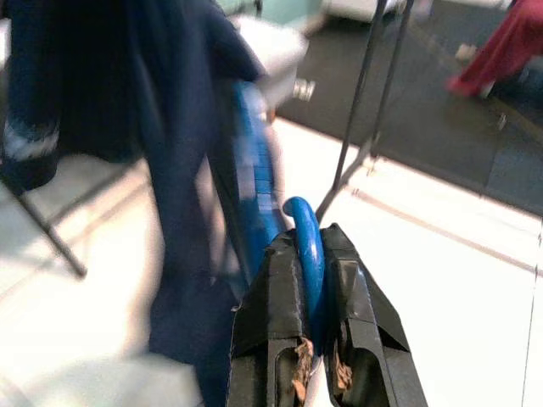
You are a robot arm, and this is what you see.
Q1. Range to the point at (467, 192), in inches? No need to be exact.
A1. It's about 44 in away.

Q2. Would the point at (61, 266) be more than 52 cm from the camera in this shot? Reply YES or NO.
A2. YES

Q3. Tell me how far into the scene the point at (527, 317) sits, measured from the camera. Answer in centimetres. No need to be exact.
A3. Depth: 85 cm.

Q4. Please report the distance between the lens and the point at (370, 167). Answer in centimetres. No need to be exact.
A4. The depth is 119 cm.

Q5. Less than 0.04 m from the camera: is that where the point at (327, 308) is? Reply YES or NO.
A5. NO

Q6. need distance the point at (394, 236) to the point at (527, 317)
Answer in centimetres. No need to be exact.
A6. Just about 36 cm.

